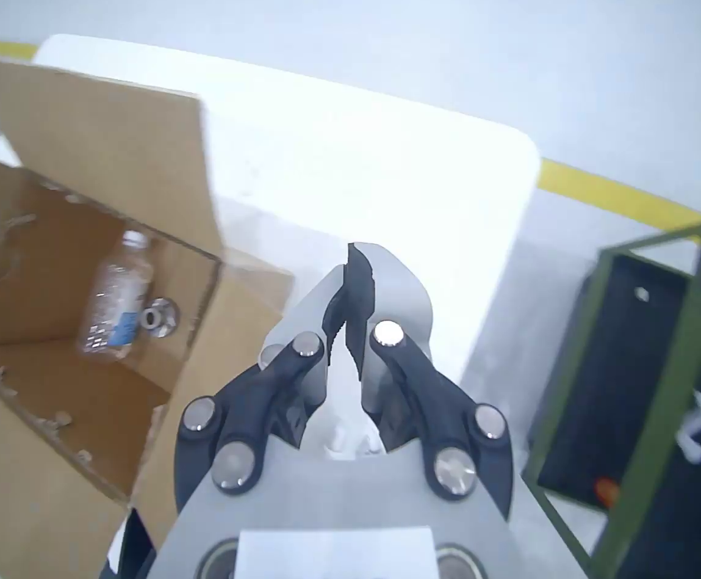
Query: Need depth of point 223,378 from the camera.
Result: 7.9 inches
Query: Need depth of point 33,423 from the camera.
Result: 10.9 inches
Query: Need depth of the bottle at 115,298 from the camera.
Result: 15.2 inches
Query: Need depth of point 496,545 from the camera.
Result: 2.0 inches
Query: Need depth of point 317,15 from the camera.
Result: 41.0 inches
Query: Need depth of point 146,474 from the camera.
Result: 9.7 inches
